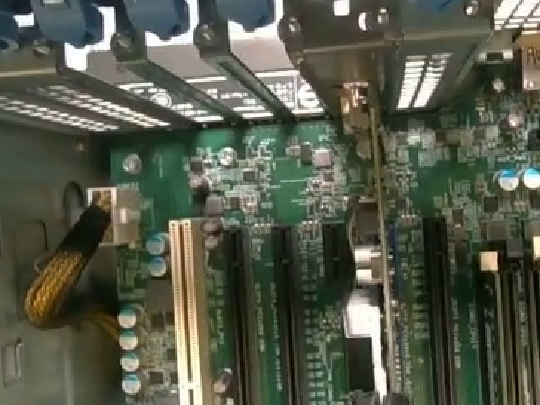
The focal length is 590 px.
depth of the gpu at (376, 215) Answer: The depth is 0.186m.
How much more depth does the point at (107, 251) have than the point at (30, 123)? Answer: Something like 0.052m.
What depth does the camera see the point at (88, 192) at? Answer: The camera is 0.238m from the point at (88, 192).
